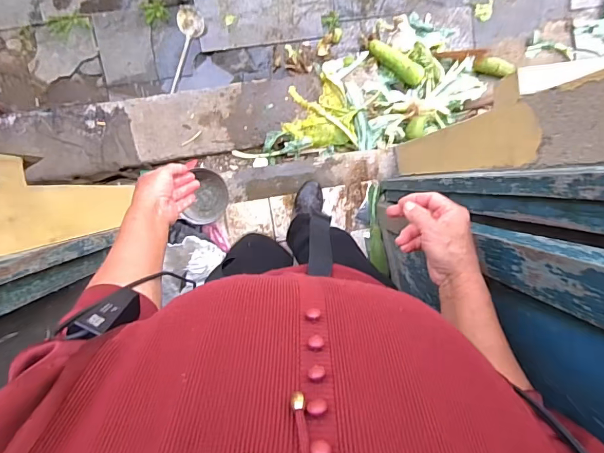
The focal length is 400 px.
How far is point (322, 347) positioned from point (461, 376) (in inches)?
3.68

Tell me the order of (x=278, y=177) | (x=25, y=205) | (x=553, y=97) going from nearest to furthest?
(x=553, y=97), (x=25, y=205), (x=278, y=177)

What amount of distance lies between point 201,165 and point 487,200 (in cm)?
113.0

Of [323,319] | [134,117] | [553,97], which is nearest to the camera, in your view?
[323,319]

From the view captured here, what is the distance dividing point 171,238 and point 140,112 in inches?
24.23

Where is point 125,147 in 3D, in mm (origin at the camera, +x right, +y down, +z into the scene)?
(-653, -291, 1470)

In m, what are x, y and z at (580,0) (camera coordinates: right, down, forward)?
(1.115, -0.903, 1.594)

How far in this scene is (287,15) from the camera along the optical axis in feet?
5.190

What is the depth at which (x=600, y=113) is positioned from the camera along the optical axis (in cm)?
46.8

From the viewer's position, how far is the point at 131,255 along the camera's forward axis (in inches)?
18.96

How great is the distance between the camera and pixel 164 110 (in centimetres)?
147.1

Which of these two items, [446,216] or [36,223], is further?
[36,223]

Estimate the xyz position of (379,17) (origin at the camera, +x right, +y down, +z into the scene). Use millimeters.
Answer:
(311, -841, 1604)

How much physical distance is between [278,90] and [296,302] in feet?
4.338

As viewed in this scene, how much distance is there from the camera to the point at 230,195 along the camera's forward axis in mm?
1268

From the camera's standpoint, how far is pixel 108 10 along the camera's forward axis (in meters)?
1.536

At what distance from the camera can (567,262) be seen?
0.414 m

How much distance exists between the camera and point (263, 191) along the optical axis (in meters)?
1.295

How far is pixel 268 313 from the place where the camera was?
271 mm

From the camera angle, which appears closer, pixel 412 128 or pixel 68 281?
pixel 68 281

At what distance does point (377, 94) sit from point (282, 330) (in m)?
1.366

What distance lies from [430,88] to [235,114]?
77.9 cm

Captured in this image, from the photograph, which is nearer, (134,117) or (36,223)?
(36,223)
